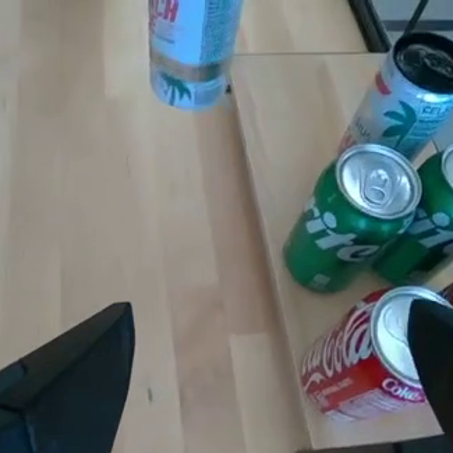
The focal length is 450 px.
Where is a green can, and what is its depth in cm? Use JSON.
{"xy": [361, 202], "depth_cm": 27.3}
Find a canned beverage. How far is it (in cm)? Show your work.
Location: (424, 78)
Edges: (374, 83), (442, 122)
Size in pixels = √((442 - 374)² + (122 - 83)²) = 78 px
True size ≈ 5.1 cm
Depth = focal length × true size / size in pixels = 450 × 5.1 / 78 = 29.4 cm
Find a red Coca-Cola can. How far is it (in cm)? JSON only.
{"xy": [358, 375], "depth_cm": 24.6}
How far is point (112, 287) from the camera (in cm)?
40.6
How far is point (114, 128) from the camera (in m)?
0.485
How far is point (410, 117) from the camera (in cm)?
29.3
